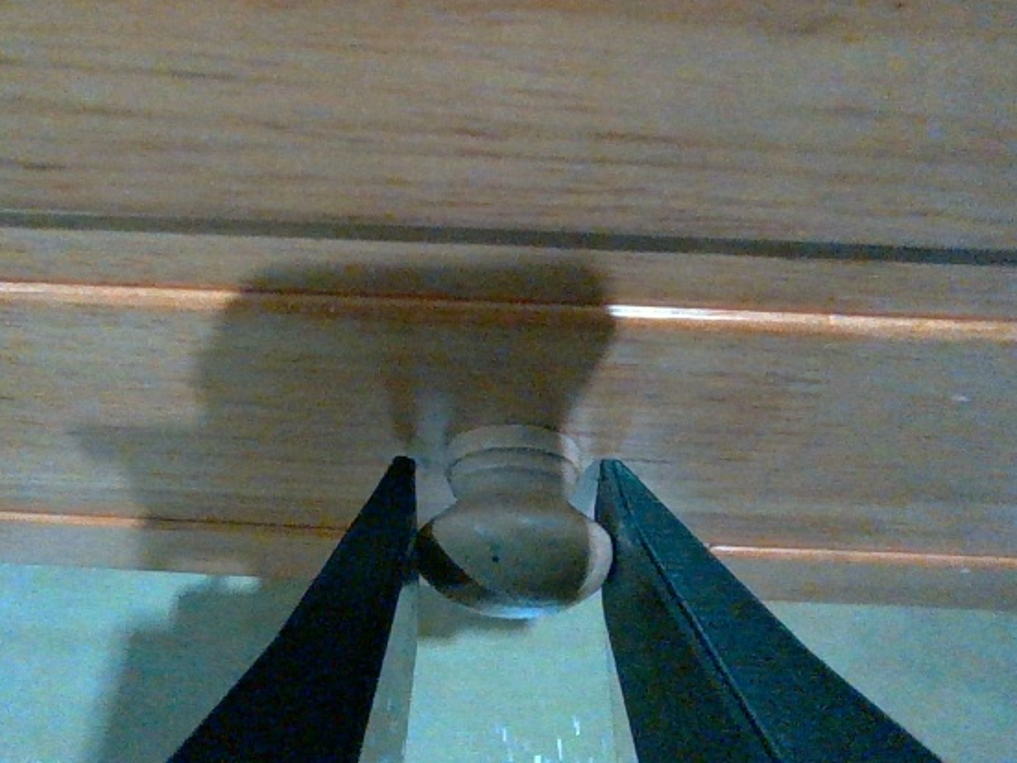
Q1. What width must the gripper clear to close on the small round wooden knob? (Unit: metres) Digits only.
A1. 0.02

